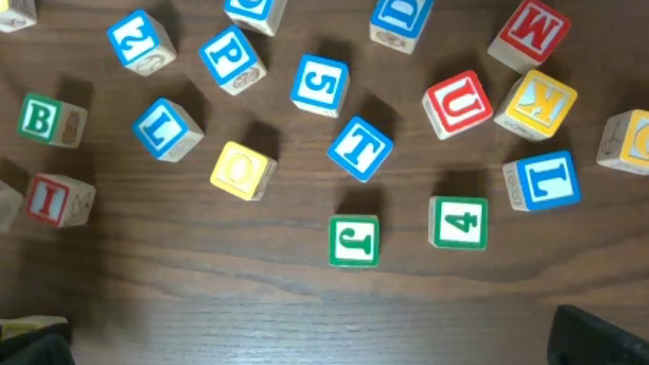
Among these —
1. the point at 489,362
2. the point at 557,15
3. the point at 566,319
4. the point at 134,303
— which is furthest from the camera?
the point at 134,303

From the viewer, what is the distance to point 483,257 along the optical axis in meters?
0.31

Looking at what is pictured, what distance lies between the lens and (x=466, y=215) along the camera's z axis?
11.06 inches

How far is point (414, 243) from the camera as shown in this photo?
31.3 centimetres

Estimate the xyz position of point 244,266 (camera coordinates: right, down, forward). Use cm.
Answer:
(-5.6, 5.9, 32.3)

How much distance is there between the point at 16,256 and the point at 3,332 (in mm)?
73

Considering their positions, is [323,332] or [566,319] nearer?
[566,319]

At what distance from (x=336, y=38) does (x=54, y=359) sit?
0.911 feet

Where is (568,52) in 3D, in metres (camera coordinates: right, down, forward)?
(0.155, -0.083, 0.308)

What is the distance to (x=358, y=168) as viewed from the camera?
288mm

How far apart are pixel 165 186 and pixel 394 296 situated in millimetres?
177

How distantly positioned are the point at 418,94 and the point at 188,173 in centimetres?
16.8

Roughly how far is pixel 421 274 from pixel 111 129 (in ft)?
0.80

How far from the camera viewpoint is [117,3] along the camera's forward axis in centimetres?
33.8

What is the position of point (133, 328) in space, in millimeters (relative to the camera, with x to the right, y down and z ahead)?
(-139, 106, 330)

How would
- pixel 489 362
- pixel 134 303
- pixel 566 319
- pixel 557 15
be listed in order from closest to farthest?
pixel 566 319 → pixel 557 15 → pixel 489 362 → pixel 134 303

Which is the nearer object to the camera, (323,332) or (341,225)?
(341,225)

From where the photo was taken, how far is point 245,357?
0.32 meters

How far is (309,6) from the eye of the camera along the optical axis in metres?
0.32

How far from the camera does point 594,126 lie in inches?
12.00

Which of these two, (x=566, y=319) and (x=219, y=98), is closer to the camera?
(x=566, y=319)

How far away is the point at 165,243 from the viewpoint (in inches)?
12.97
